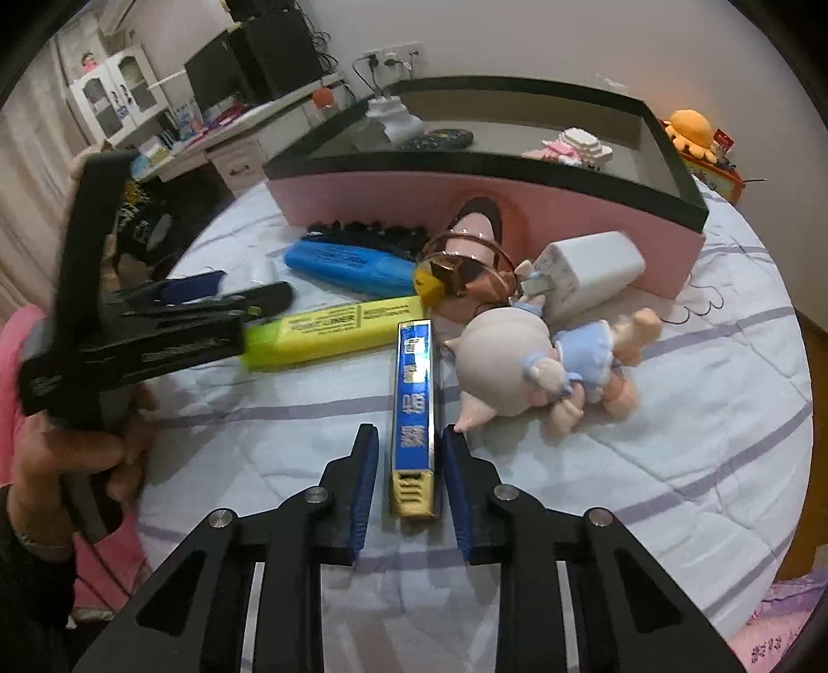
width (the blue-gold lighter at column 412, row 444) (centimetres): 1.5
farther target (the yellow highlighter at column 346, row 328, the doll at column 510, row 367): yellow highlighter
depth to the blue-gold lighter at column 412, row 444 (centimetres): 10.6
